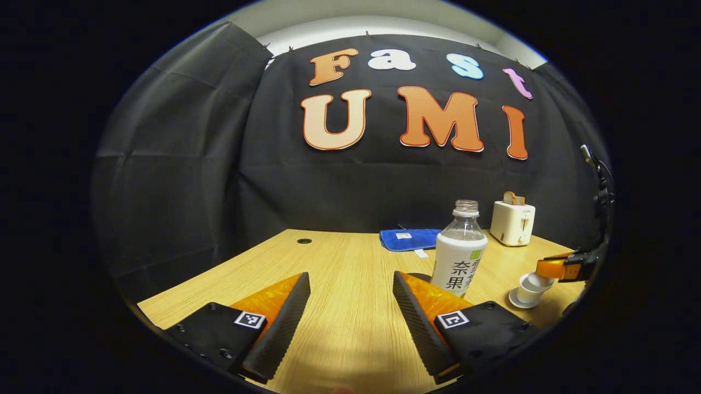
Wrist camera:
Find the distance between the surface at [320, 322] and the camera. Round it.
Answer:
Roughly 8 in from the viewpoint.
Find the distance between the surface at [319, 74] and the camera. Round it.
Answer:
Around 26 in.
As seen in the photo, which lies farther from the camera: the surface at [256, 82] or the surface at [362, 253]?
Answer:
The surface at [256, 82] is further.
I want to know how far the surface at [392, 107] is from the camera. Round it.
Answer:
Depth: 24 in.
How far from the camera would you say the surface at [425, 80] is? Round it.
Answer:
I'd say 23 in.
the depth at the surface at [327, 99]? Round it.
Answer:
Looks like 26 in.
